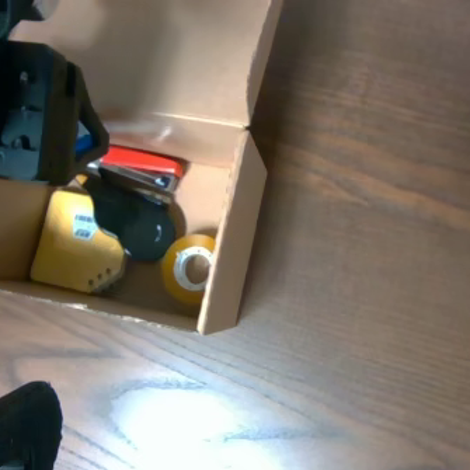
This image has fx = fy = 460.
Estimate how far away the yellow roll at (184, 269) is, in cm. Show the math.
Physical span ≈ 5.3 cm
Edge pixels: (176, 298), (195, 234)
Span in pixels = √((195 - 176)² + (298 - 234)²) = 67 px
Distance = focal length × physical span / span in pixels = 460 × 5.3 / 67 = 36.4 cm
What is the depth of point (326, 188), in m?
0.38
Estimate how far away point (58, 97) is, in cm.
22.5
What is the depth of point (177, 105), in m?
0.30
